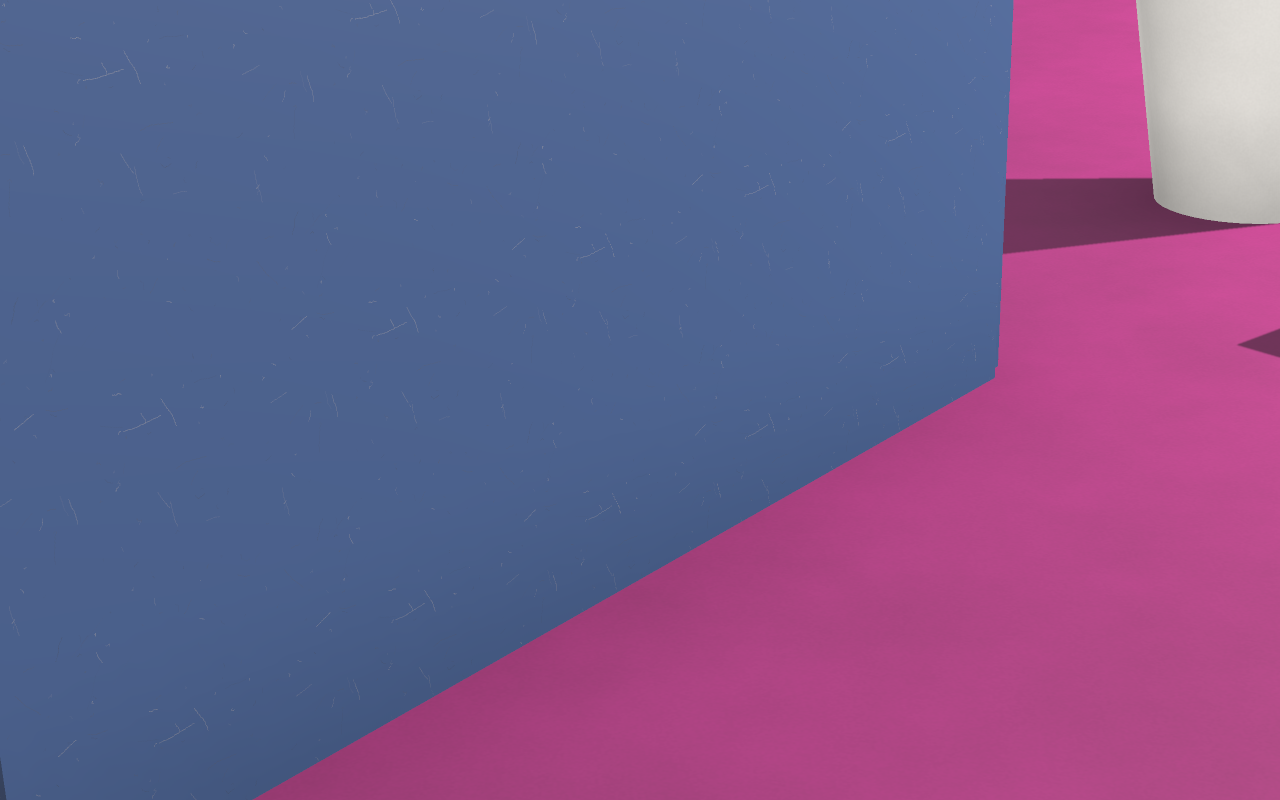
Question: For the point at 39,52 and the point at 484,413, which is farther from the camera?
Answer: point at 484,413

Question: what depth is the point at 751,223 at
Answer in cm. Just the number.
Answer: 43

Question: What's the distance from my viewpoint to the point at 56,315 (cm)? Just the number.
Answer: 30

